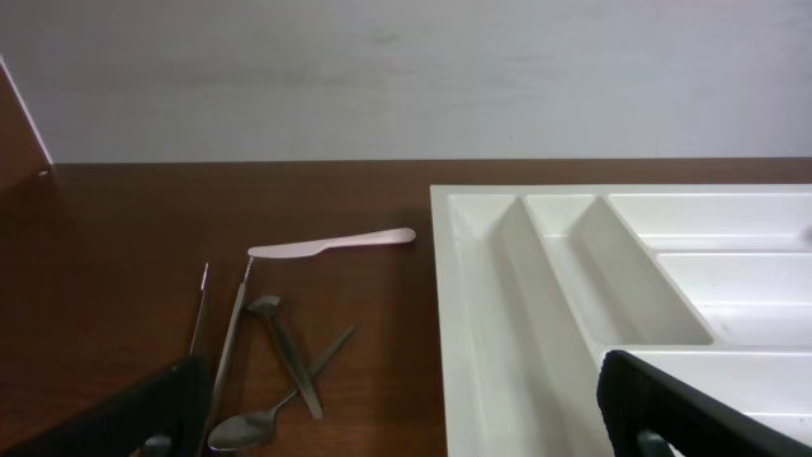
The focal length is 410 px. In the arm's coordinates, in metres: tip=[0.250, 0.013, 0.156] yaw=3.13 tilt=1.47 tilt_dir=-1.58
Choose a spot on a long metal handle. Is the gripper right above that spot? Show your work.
Long metal handle: at (292, 359)
Spot straight below the gripper: below the image
Error right in the image: about -0.088 m
Error up in the image: about 0.146 m
Image right, in the arm's axes = (cos(yaw), sin(yaw)) = (cos(3.13), sin(3.13)) = (-1.000, 0.012)
Image up, in the arm's axes = (-sin(yaw), cos(yaw)) = (-0.012, -1.000)
Move = error right * image right + error up * image up = -0.088 * (-1.000, 0.012) + 0.146 * (-0.012, -1.000) = (0.086, -0.147) m
New position = tip + move = (0.250, 0.013) + (0.086, -0.147) = (0.336, -0.134) m
Length of the move = sqrt(0.086^2 + (-0.147)^2) = 0.170 m
Lined up (within 0.02 m)? 0.170 >= 0.02, so no
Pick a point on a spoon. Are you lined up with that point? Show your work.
Spoon: at (244, 432)
Spot straight below the gripper: below the image
Error right in the image: about -0.105 m
Error up in the image: about 0.089 m
Image right, in the arm's axes = (cos(yaw), sin(yaw)) = (cos(3.13), sin(3.13)) = (-1.000, 0.012)
Image up, in the arm's axes = (-sin(yaw), cos(yaw)) = (-0.012, -1.000)
Move = error right * image right + error up * image up = -0.105 * (-1.000, 0.012) + 0.089 * (-0.012, -1.000) = (0.104, -0.090) m
New position = tip + move = (0.250, 0.013) + (0.104, -0.090) = (0.354, -0.077) m
Length of the move = sqrt(0.104^2 + (-0.090)^2) = 0.138 m
Lined up (within 0.02 m)? 0.138 >= 0.02, so no
